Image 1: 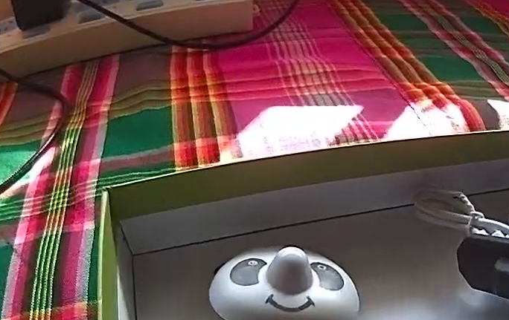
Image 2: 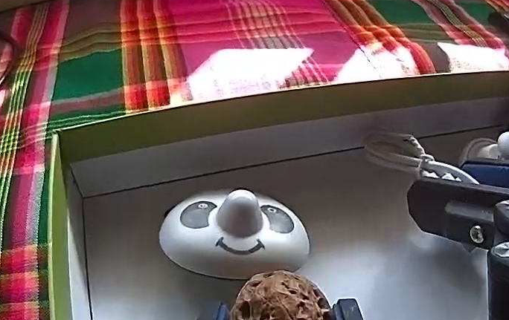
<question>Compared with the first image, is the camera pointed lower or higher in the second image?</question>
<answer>lower</answer>
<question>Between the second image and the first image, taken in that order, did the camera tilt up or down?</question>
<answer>up</answer>
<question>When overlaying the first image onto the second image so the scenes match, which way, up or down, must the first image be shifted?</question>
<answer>up</answer>
